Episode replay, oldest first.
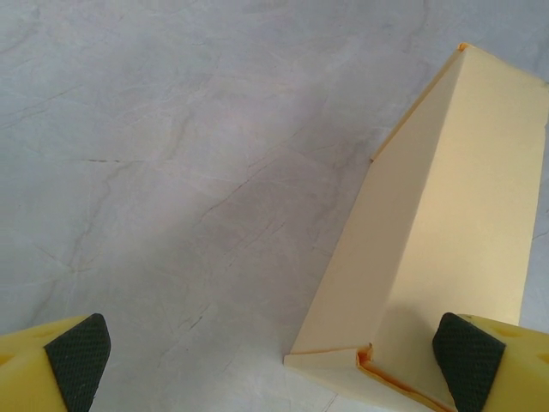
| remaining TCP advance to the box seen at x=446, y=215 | 29 millimetres |
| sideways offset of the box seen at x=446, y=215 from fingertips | right: 57 millimetres |
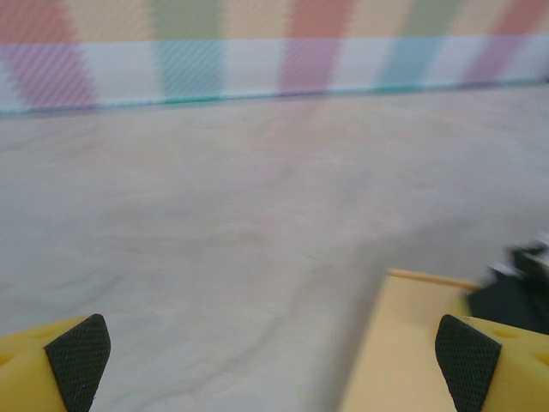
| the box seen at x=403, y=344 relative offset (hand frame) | right: 123 millimetres, down: 177 millimetres, forward: 153 millimetres |
